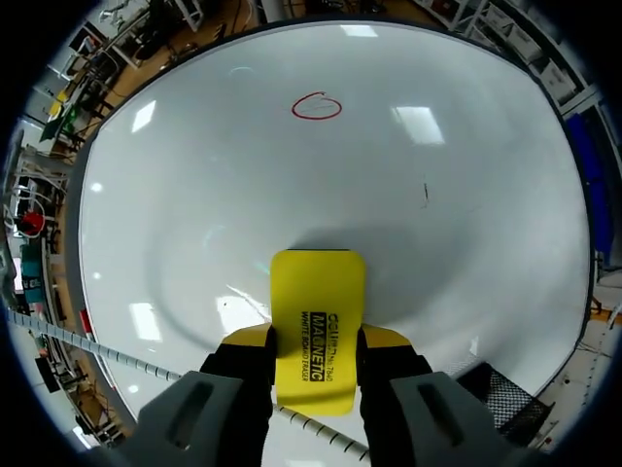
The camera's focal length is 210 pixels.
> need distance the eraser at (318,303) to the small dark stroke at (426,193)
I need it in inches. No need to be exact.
4 in or so.
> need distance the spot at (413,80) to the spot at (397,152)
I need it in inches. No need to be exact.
4 in or so.
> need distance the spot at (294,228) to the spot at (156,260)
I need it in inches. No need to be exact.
5 in or so.
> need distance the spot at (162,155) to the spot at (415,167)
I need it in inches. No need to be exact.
9 in or so.
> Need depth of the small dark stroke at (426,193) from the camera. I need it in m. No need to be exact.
Close to 0.13 m.
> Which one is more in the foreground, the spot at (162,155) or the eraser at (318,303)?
It's the eraser at (318,303).
